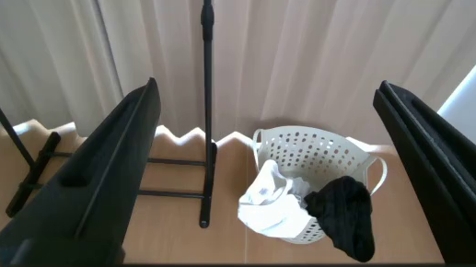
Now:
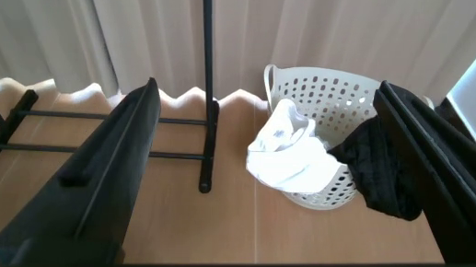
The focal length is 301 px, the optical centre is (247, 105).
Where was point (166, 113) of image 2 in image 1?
[170, 152]
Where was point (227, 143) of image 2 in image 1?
[223, 182]
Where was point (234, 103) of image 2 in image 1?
[230, 145]
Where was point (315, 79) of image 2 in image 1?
[297, 134]
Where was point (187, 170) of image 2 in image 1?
[189, 208]
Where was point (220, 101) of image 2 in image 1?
[218, 143]
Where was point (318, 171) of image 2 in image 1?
[293, 222]
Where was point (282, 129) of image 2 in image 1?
[266, 187]
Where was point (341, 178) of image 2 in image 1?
[312, 225]
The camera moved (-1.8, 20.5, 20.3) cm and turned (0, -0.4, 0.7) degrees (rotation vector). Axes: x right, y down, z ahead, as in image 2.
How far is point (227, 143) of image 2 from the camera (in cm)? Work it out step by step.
In image 1: (223, 182)
Lens distortion: small
With the camera's turn undone = (223, 182) rotated by (0, 0.4, -0.7) degrees = (226, 182)
Shift in y = 182 - 143 = 39 px
Pixels from centre = 182 - 105 = 77 px
Depth = (focal length · move down - pixels from centre · move ahead) / shift = (301 · 20.5 - 77 · 20.3) / 39 = (6170.5 - 1563.1) / 39 = 4607.4 / 39 = 118.1 cm
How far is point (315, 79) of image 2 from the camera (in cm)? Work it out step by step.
In image 1: (297, 134)
Lens distortion: small
With the camera's turn undone = (297, 134) rotated by (0, 0.4, -0.7) degrees = (300, 133)
Shift in y = 133 - 79 = 54 px
Pixels from centre = 133 - 105 = 28 px
Depth = (focal length · move down - pixels from centre · move ahead) / shift = (301 · 20.5 - 28 · 20.3) / 54 = (6170.5 - 568.4) / 54 = 5602.1 / 54 = 103.7 cm
